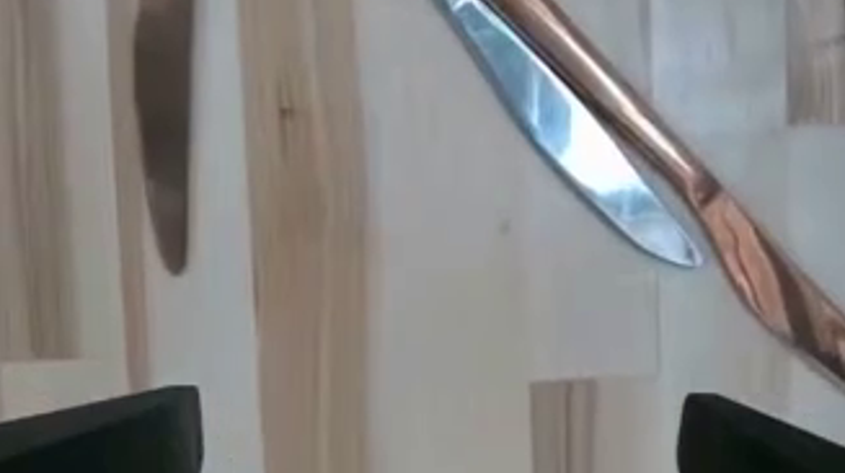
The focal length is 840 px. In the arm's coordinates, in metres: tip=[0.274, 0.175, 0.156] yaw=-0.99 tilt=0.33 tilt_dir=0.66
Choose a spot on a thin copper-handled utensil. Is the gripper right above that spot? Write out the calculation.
Thin copper-handled utensil: at (786, 301)
Where the gripper would land: (413, 323)
Error right in the picture: about 0.123 m
Error up in the picture: about 0.008 m
Picture right, in the arm's axes = (cos(yaw), sin(yaw)) = (cos(-0.99), sin(-0.99)) = (0.549, -0.836)
Picture up, in the arm's axes = (-sin(yaw), cos(yaw)) = (0.836, 0.549)
Move = error right * picture right + error up * picture up = 0.123 * (0.549, -0.836) + 0.008 * (0.836, 0.549) = (0.074, -0.098) m
New position = tip + move = (0.274, 0.175) + (0.074, -0.098) = (0.348, 0.077) m
Distance to move = sqrt(0.074^2 + (-0.098)^2) = 0.123 m
Lined up (within 0.02 m)? 0.123 >= 0.02, so no
